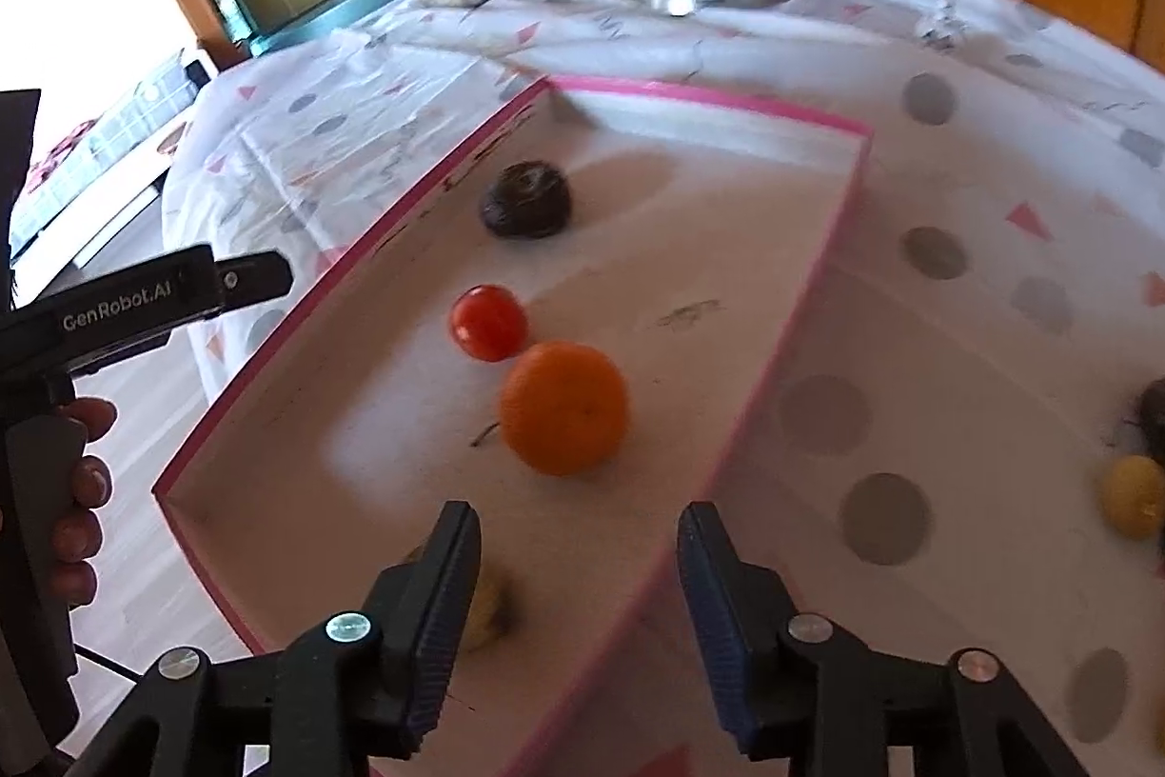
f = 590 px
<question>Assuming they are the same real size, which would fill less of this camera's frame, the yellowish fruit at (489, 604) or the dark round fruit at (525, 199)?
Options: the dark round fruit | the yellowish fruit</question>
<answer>the dark round fruit</answer>
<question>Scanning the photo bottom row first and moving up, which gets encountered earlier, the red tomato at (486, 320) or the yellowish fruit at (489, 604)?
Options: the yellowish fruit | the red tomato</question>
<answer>the yellowish fruit</answer>
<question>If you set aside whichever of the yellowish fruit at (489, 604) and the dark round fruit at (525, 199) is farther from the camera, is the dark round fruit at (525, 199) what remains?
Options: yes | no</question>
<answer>no</answer>
